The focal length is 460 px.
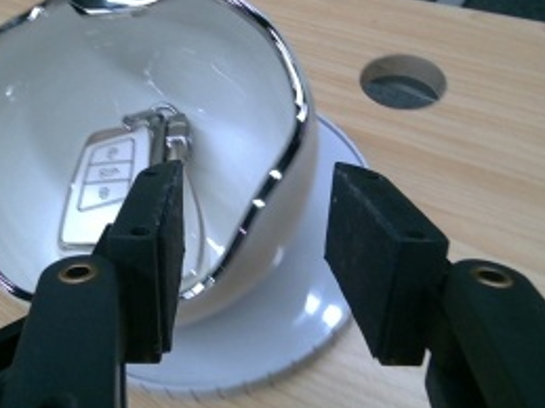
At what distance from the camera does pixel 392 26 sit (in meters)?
0.314

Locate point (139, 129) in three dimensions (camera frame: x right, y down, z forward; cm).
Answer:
(-6.4, -3.6, 21.2)

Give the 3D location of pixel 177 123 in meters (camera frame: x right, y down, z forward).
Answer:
(-0.046, -0.039, 0.216)

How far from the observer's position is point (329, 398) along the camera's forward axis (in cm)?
18.5

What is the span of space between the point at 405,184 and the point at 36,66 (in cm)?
18.3

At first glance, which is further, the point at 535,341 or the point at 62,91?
the point at 62,91

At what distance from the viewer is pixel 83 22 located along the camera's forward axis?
0.571 ft

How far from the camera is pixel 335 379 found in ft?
0.621

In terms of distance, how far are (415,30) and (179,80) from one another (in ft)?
0.588

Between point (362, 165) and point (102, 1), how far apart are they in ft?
0.465

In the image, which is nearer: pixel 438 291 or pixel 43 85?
pixel 438 291

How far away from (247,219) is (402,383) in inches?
4.09

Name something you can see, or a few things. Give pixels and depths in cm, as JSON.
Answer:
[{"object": "key", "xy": [112, 179], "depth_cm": 19.7}, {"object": "bowl", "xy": [91, 131], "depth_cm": 21.4}]

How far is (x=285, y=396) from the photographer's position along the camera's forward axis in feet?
0.611

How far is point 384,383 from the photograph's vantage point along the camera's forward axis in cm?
18.8

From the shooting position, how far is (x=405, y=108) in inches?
10.73

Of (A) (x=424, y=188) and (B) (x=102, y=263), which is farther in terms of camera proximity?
(A) (x=424, y=188)

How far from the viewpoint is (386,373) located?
0.625ft
